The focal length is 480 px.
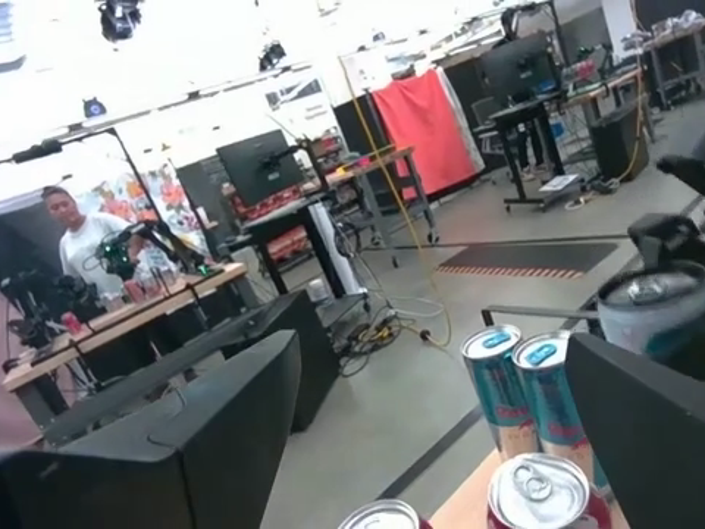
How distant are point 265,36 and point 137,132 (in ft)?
5.32

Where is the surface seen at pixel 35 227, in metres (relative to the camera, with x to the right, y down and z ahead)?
(-1.947, -0.231, 3.080)

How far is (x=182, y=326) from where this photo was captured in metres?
3.01

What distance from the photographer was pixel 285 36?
498.5 centimetres

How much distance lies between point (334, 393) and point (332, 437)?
16.56 inches

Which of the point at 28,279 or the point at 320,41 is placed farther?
the point at 320,41

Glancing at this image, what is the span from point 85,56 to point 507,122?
362.2 centimetres

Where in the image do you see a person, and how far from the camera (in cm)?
[75,235], 287.3 cm

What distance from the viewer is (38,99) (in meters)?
4.06

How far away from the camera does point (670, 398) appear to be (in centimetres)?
6.9

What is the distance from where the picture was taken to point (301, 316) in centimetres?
266.7

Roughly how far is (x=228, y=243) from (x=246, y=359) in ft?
11.23

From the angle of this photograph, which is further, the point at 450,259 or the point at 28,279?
the point at 450,259

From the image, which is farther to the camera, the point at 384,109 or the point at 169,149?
the point at 384,109

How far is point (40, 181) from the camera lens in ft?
10.28

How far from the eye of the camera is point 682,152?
0.756ft

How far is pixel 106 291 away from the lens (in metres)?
2.83

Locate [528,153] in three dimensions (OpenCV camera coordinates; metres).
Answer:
(1.699, -1.073, 4.487)
